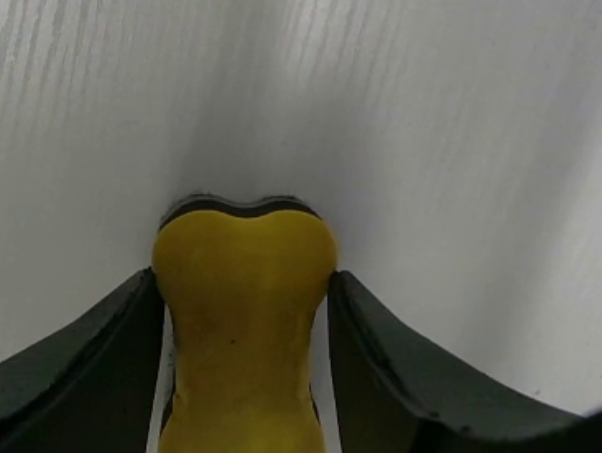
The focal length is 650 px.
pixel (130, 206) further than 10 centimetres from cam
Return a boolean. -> True
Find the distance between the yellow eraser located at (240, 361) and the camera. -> Approx. 14.5 centimetres.
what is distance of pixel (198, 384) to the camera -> Approx. 14.6 centimetres.
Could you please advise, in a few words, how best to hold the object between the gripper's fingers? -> Gently, by its narrower middle
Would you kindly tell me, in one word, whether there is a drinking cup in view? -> No
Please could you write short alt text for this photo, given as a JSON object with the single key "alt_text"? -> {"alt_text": "A yellow, bone-shaped object with a dark edge between two dark gripper fingers, against a pale grey surface"}
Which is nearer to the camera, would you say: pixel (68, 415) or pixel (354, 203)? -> Pixel (68, 415).
